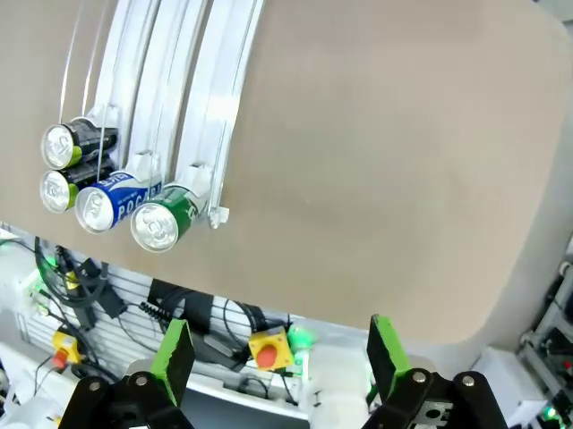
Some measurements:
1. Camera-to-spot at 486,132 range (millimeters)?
Roughly 387 millimetres.
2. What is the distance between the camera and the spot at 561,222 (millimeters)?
Roughly 1315 millimetres.
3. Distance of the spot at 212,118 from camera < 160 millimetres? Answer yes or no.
No.
